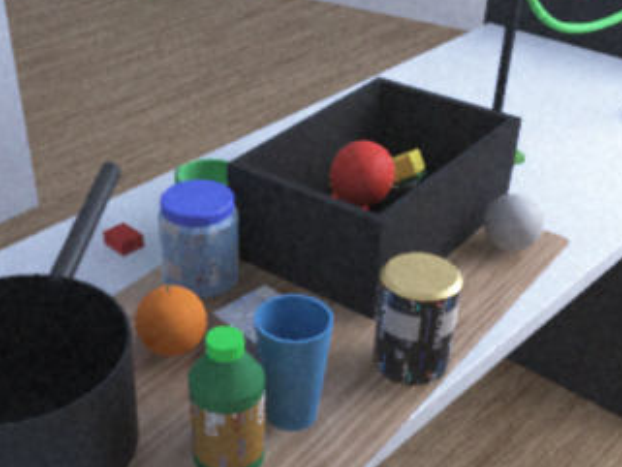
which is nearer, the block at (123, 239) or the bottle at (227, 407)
the bottle
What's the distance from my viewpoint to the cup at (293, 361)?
0.754 m
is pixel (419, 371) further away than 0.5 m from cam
yes
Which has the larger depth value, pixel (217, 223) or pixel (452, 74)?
pixel (452, 74)
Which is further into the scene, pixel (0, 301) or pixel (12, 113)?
pixel (12, 113)
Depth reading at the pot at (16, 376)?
0.852 m
